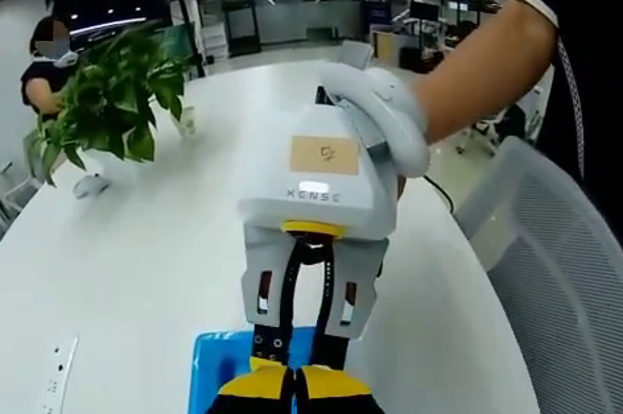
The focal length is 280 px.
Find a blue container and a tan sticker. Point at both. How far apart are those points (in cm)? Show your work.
Blue container: pixel (221, 355), depth ≈ 26.0 cm
Tan sticker: pixel (326, 154), depth ≈ 9.7 cm
Difference in the image plane ≈ 16.9 cm
Depth difference = 26.0 - 9.7 = 16.3 cm
Distance = sqrt(difference in the image plane^2 + depth difference^2) = sqrt(16.9^2 + 16.3^2) = 23.5 cm
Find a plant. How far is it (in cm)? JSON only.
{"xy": [130, 71], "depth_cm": 37.6}
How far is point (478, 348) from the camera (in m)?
0.241
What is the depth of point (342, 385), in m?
0.088
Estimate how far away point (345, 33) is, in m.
5.074
